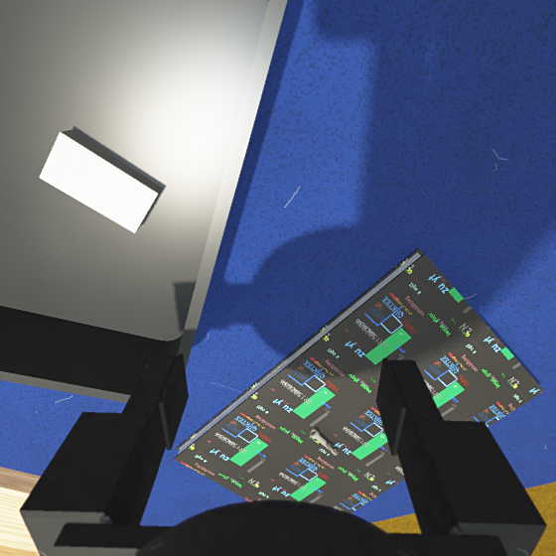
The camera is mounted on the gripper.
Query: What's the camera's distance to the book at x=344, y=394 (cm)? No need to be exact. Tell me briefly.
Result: Looks like 24 cm.
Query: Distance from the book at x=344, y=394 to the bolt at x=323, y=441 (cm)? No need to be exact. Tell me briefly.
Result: 4 cm or so.
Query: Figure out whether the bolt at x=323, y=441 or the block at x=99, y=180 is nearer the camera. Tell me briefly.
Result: Should be the block.
